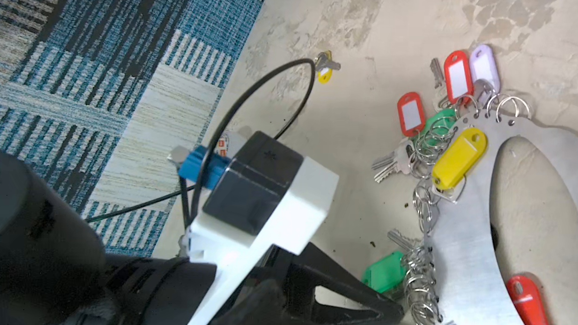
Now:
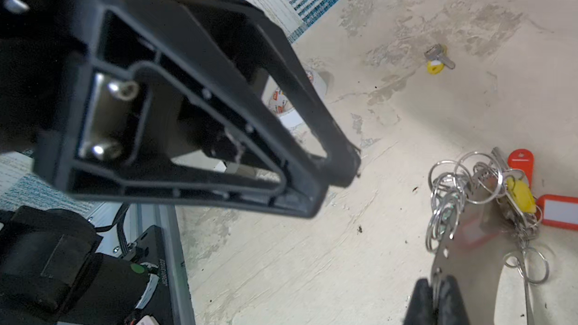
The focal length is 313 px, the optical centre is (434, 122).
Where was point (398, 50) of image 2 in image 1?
[295, 75]
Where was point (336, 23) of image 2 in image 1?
[243, 76]
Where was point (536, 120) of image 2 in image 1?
[410, 82]
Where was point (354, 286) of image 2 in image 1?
hidden
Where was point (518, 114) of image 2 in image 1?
[395, 84]
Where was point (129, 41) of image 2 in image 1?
moved
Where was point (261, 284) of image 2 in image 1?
out of view
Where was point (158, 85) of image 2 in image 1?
moved
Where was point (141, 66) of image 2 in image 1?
moved
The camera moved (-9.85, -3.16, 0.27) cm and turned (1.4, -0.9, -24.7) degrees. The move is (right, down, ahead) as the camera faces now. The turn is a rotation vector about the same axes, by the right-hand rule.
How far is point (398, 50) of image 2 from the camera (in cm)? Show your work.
In image 1: (295, 75)
Lens distortion: small
With the camera's turn undone = (295, 75) rotated by (-1.4, 0.9, 24.7) degrees = (332, 31)
Shift in x = 332 − 398 = -66 px
Pixels from centre = 332 − 434 = -102 px
Depth = (focal length × move right − pixels from centre × move ahead) ÷ shift = (313 × (-9.85) − (-102) × 0.27) ÷ (-66) = (-3083.05 − (-27.54)) ÷ (-66) = -3055.51 ÷ (-66) = 46.3 cm
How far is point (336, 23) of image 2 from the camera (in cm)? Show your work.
In image 1: (243, 76)
Lens distortion: small
With the camera's turn undone = (243, 76) rotated by (-1.4, 0.9, 24.7) degrees = (285, 11)
Shift in x = 285 − 336 = -51 px
Pixels from centre = 285 − 434 = -149 px
Depth = (focal length × move right − pixels from centre × move ahead) ÷ shift = (313 × (-9.85) − (-149) × 0.27) ÷ (-51) = (-3083.05 − (-40.23)) ÷ (-51) = -3042.82 ÷ (-51) = 59.7 cm
